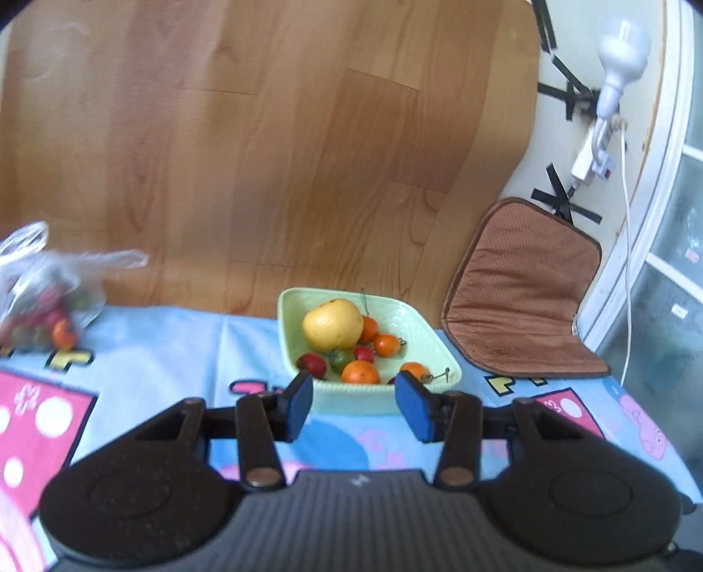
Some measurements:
To push the brown cushion at (x=525, y=291) off the farther of the photo's left and right edges, which side of it do I poke, right or left?
right
Does the right half of the photo contain more or less of the brown cushion at (x=525, y=291) than the left half?
more
